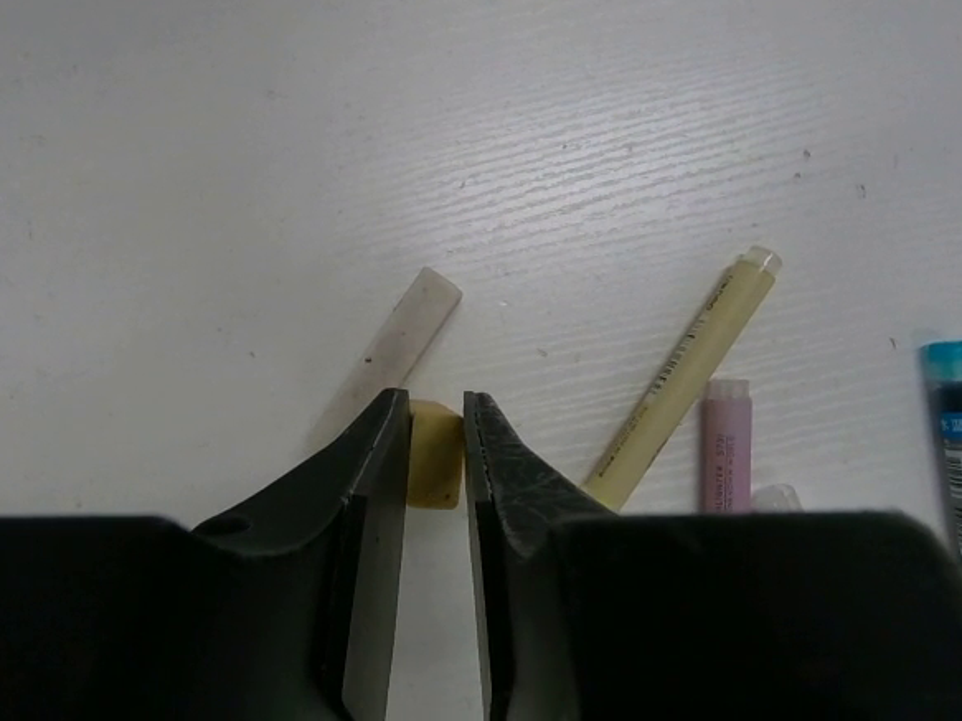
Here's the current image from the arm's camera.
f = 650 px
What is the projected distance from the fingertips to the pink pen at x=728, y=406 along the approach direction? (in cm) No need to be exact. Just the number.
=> 1
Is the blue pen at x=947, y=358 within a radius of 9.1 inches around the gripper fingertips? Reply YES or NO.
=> YES
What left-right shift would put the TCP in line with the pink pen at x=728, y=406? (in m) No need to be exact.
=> right: 0.08
